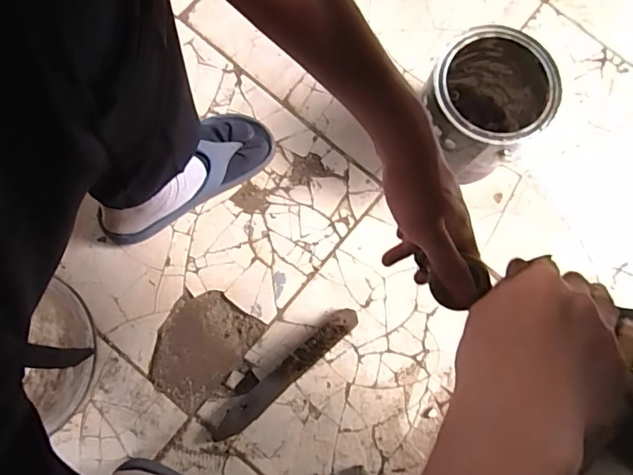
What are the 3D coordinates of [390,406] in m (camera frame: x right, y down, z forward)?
(0.098, 0.224, 0.653)

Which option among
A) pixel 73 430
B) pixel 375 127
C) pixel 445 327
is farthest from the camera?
pixel 445 327

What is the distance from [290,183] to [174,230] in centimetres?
17.6

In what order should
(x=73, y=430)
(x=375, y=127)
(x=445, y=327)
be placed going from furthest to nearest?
1. (x=445, y=327)
2. (x=73, y=430)
3. (x=375, y=127)

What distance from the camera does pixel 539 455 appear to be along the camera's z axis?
0.670 ft

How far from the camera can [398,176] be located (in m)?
0.341

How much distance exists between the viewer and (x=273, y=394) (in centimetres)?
62.2

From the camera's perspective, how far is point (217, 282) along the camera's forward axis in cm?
66.4

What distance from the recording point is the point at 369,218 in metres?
0.698

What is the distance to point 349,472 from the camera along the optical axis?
628mm

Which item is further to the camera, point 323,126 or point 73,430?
point 323,126

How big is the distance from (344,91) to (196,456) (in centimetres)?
50.2

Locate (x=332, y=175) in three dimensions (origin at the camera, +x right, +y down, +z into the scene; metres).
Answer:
(0.022, -0.089, 0.708)

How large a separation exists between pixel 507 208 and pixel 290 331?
35.6 cm

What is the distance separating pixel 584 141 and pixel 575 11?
0.216 metres

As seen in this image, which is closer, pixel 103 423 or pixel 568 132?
pixel 103 423

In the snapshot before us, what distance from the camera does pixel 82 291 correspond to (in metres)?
0.629

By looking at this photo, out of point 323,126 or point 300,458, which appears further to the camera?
point 323,126

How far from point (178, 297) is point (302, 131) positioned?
0.291 m

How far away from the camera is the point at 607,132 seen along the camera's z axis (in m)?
0.737

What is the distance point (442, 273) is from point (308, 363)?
1.036 feet

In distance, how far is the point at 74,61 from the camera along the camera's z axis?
266mm

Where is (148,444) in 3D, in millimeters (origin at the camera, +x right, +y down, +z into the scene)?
(-210, 259, 607)
